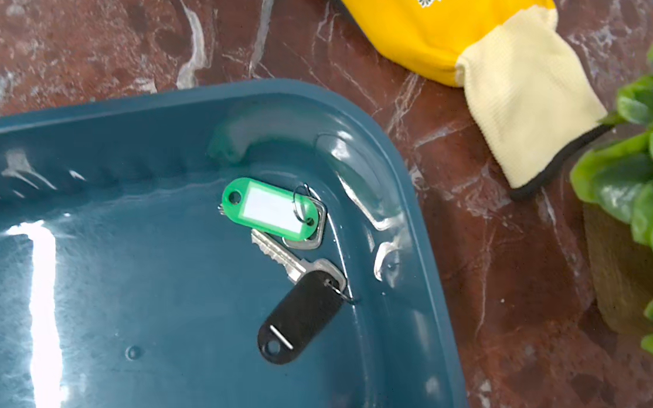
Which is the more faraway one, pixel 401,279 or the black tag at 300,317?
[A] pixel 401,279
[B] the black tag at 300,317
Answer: B
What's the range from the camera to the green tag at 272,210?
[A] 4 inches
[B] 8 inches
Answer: B
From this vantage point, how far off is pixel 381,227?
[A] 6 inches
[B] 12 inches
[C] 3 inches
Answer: A
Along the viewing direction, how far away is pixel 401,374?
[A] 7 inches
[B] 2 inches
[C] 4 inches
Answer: A
